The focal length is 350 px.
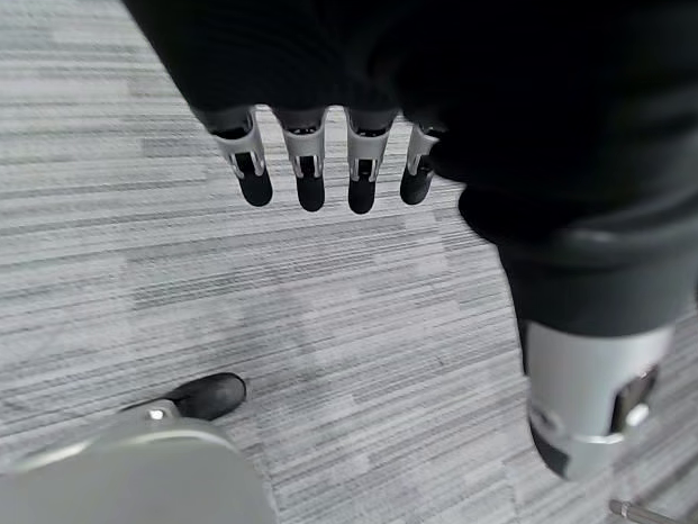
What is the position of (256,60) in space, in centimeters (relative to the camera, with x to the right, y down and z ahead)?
(-1.9, -4.1, 7.6)

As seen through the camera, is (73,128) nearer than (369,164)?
No

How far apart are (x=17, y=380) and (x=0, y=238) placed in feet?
0.67

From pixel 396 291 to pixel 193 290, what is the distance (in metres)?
0.38

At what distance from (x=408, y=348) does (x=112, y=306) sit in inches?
20.33

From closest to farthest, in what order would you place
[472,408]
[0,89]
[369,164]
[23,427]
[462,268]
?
[369,164] → [23,427] → [0,89] → [472,408] → [462,268]

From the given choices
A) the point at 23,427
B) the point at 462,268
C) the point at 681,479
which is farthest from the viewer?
the point at 681,479

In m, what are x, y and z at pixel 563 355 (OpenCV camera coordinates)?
(0.036, 0.016, 0.057)

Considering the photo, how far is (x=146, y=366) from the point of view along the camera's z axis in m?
0.54

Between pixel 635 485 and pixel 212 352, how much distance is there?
114.0 centimetres

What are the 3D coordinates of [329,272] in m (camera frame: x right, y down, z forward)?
(-0.036, 0.020, 0.677)

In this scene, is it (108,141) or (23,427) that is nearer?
(23,427)

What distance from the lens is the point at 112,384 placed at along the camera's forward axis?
524 mm

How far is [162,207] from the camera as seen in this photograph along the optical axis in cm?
60.3

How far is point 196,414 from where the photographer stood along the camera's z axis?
1.688ft

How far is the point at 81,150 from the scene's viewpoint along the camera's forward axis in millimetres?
588

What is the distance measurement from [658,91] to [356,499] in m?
0.71

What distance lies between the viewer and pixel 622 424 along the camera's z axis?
0.183 ft

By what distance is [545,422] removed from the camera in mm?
62

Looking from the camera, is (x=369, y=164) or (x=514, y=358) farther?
(x=514, y=358)

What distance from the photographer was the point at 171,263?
0.59 meters

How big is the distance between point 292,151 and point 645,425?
1.29 meters

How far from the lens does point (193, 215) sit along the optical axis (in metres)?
0.62
